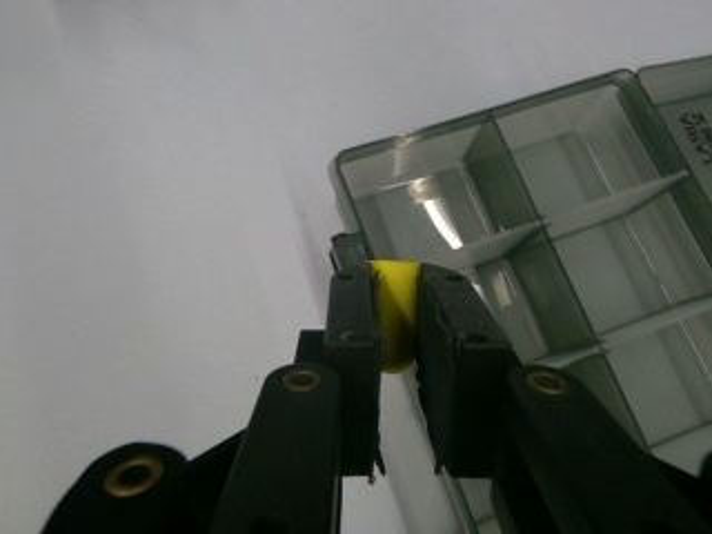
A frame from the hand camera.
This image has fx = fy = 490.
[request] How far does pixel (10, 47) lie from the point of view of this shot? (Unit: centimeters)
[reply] 23.2
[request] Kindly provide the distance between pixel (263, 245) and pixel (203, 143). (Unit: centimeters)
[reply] 5.8
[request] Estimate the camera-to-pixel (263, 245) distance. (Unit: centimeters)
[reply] 21.2
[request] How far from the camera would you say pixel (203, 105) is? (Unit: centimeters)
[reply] 22.9
